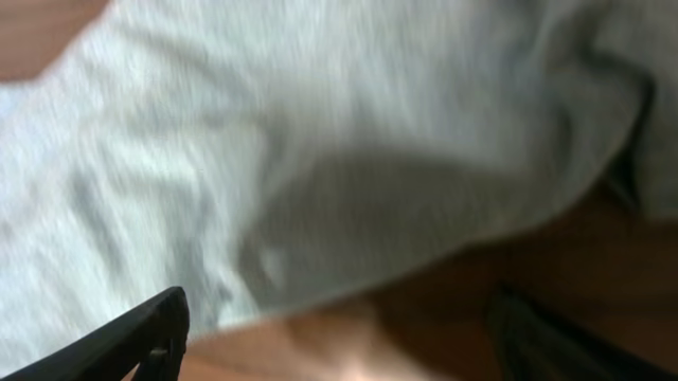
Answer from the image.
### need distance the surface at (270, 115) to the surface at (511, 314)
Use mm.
100

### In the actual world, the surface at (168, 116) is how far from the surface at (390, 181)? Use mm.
112

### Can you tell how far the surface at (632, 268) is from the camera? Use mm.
86

